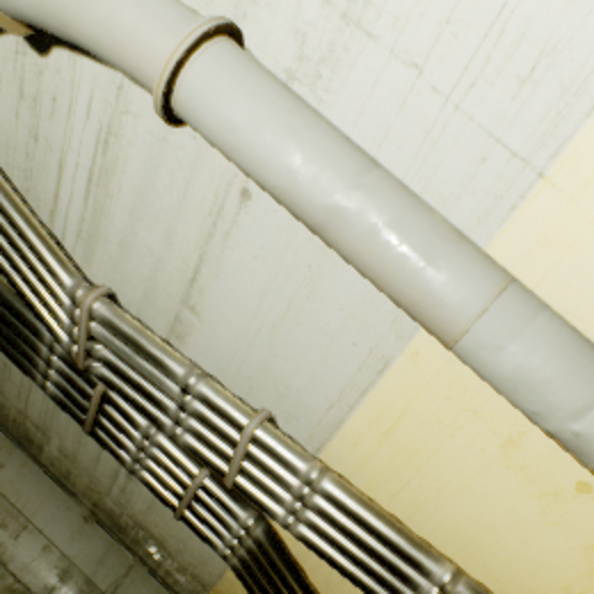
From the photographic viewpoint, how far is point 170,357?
2.84 metres

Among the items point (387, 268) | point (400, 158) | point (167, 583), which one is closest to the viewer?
point (387, 268)

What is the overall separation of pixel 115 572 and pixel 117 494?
0.67 m

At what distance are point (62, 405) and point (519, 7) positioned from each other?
8.91ft

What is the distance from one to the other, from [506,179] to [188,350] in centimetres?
154

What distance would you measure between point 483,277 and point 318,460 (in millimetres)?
1259

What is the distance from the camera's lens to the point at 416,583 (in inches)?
99.8

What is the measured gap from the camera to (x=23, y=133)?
9.68ft

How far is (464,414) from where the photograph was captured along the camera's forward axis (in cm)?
227

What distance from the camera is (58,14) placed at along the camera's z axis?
2.15 meters

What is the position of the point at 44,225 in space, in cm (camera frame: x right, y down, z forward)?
(-104, -28, 315)

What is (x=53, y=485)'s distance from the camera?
4.28m

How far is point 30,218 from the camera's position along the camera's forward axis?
3.02 meters

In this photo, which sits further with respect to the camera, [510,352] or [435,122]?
[435,122]

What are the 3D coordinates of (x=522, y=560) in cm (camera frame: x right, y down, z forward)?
(77, 91, 239)

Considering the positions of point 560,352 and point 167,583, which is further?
point 167,583

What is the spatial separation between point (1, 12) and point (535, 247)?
1.71m

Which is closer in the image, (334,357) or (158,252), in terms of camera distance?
(334,357)

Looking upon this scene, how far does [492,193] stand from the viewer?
191cm

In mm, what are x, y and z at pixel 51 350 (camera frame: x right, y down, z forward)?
(-1104, 261, 3351)

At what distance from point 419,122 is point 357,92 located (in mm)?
194

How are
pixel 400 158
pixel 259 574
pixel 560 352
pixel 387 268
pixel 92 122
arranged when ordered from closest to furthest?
pixel 560 352, pixel 387 268, pixel 400 158, pixel 92 122, pixel 259 574

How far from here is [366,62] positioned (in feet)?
6.46
